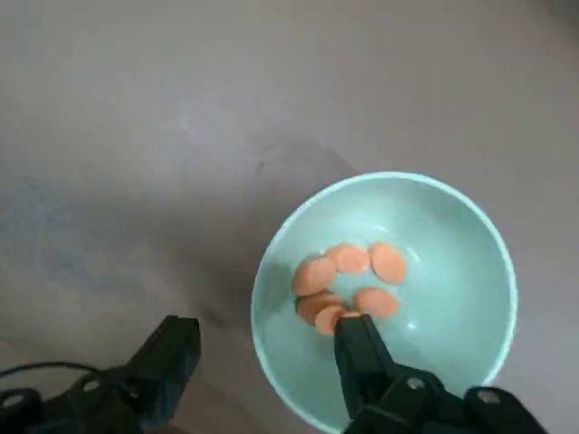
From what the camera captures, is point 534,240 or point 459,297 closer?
point 459,297

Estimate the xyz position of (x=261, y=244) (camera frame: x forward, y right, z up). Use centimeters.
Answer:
(20.2, -1.8, -1.4)

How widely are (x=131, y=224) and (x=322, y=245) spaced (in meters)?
0.107

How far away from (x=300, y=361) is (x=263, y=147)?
11.7cm

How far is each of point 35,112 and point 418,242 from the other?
0.218m

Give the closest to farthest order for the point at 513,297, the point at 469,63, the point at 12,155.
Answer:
the point at 513,297 < the point at 12,155 < the point at 469,63

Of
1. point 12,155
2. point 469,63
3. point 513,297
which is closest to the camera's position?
point 513,297

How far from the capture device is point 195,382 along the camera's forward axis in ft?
0.659

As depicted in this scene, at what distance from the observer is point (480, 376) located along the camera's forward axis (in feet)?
0.546

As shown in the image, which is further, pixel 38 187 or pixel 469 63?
pixel 469 63

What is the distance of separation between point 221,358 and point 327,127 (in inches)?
5.78

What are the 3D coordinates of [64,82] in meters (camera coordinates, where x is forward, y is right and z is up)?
(0.185, -0.121, 0.074)

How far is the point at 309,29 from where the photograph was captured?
198mm

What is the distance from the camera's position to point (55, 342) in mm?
191

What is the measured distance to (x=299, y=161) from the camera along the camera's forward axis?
20.1cm

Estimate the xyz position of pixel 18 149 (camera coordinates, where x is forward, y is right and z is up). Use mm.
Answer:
(184, -145, 38)

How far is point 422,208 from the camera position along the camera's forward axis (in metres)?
0.174

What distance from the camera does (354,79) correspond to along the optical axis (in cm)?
20.2

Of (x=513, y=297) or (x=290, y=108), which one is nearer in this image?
(x=513, y=297)

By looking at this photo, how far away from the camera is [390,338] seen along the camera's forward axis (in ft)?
0.656

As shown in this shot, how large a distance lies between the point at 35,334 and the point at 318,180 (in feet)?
0.585

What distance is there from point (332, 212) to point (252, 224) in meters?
0.046

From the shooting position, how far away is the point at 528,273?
0.222m
